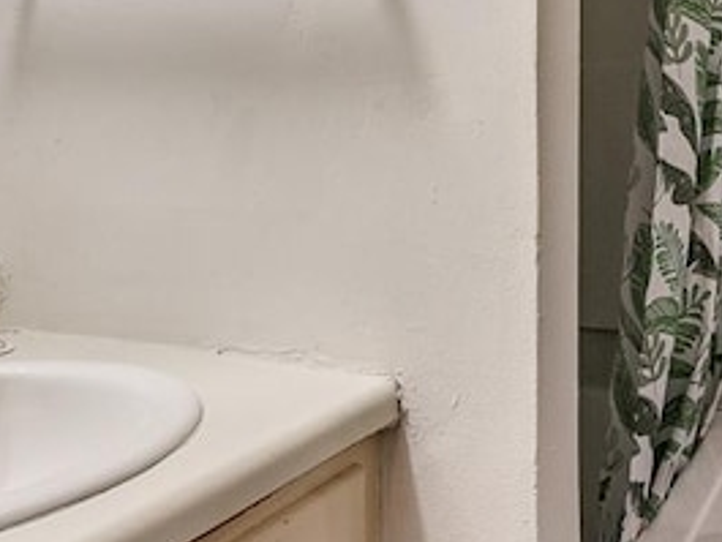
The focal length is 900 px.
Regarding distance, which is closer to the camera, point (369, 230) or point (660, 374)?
point (369, 230)

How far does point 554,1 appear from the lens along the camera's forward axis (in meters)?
0.90

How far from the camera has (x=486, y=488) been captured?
99cm

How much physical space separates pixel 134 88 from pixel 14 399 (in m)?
0.38

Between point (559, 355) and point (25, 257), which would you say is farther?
point (25, 257)

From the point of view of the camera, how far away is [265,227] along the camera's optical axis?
3.64 feet

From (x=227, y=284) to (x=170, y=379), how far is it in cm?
17

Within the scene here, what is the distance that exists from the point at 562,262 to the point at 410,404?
0.23 m

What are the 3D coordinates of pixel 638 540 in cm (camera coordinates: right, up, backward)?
(43, -41, -142)

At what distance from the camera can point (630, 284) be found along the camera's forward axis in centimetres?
144

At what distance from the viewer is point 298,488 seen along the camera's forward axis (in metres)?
0.92

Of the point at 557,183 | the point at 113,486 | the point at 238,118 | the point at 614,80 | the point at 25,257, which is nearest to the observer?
the point at 113,486

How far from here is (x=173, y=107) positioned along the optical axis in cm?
116

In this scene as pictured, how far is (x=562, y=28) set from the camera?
918 millimetres

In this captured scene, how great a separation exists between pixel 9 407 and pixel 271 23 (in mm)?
509

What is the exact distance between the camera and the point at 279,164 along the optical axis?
1.09m

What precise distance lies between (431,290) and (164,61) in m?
0.46

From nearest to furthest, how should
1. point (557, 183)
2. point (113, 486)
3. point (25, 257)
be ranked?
point (113, 486)
point (557, 183)
point (25, 257)

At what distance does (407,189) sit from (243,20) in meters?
0.30

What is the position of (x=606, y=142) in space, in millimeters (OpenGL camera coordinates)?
(533, 275, -1897)

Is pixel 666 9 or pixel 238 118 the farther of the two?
pixel 666 9

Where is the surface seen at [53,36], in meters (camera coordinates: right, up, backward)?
(-0.40, 0.31, -1.25)

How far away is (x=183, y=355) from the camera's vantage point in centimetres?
116
